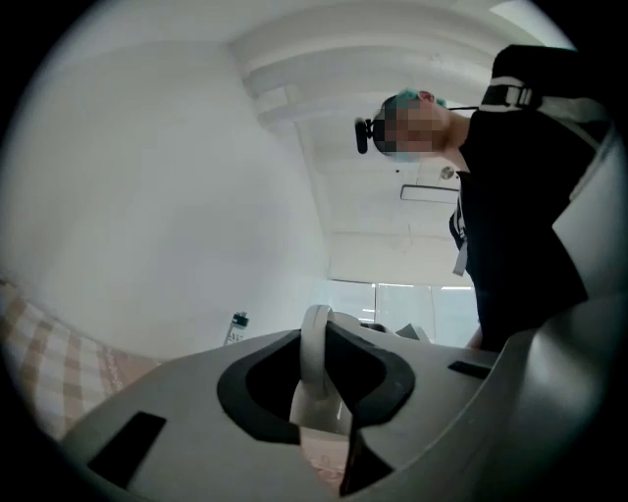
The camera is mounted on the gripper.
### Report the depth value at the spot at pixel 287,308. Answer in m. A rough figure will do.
1.14

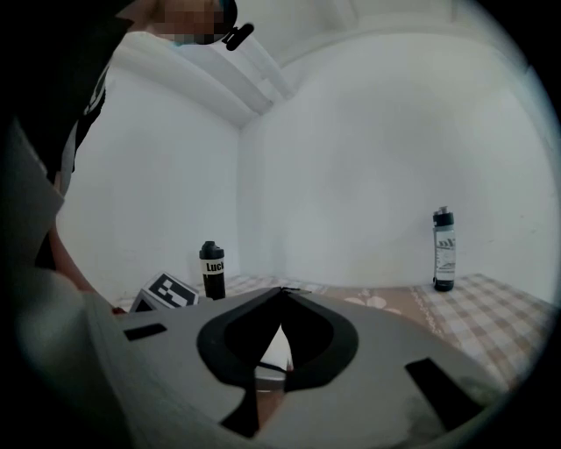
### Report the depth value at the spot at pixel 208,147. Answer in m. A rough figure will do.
0.70

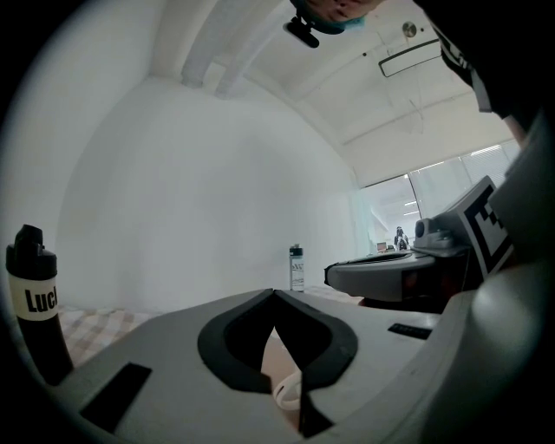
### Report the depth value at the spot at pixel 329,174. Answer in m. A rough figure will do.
1.29

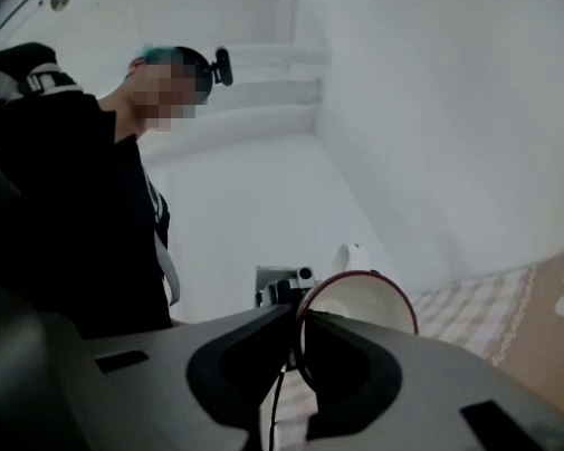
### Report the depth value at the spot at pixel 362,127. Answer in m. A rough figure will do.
0.62

